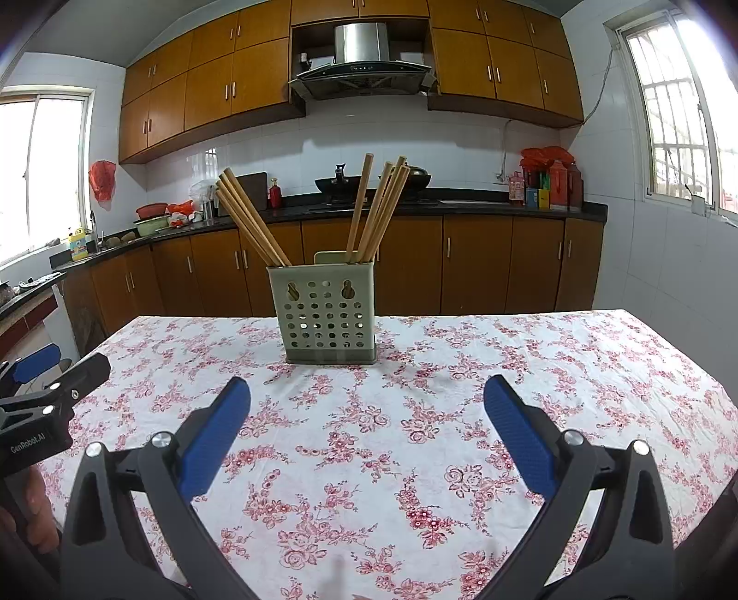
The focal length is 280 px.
Operator: Would the right arm have the shorter reach to the chopstick located at (242, 196), if arms stood at the photo's left and right edges?
Robot: No
Operator: Imagine walking toward the camera from a point far beyond both objects along its line of sight. Which would you reach first, the chopstick located at (242, 196) or the steel range hood located at (362, 69)?
Robot: The steel range hood
Operator: For someone facing the camera, would it be right to tell them the steel range hood located at (362, 69) is on their right compared to the chopstick located at (242, 196)?
Robot: No
